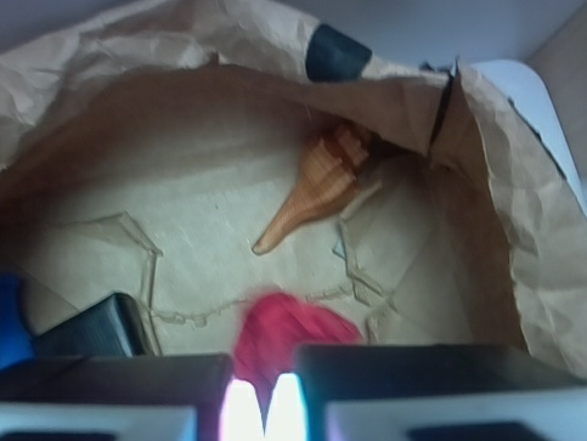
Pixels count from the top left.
Question: How far back from the lens is pixel (418, 264), in cm?
Answer: 21

Question: What's the length of the vector from pixel (418, 264) to pixel (46, 12), in cm?
Answer: 20

Question: Distance of pixel (56, 0) from camera < 20 centimeters?
Answer: yes

Question: What's the camera's distance to pixel (247, 309), in cm?
Answer: 20

Question: How much distance lies between pixel (56, 0) and pixel (247, 309), point to point, in cm?
Answer: 15

